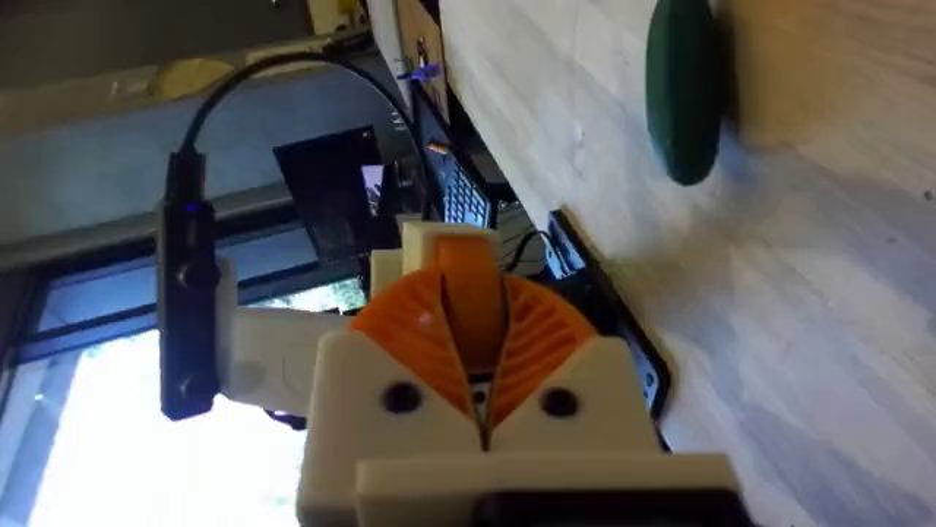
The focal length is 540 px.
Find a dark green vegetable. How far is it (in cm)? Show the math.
Location: (683, 50)
Edge pixels: (647, 92), (721, 92)
Size in pixels = 721 - 647 = 74 px
Real size ≈ 3.2 cm
Depth = focal length × real size / size in pixels = 540 × 3.2 / 74 = 23.4 cm
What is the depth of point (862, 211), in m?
0.198
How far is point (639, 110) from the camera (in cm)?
32.6
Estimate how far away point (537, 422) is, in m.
0.140
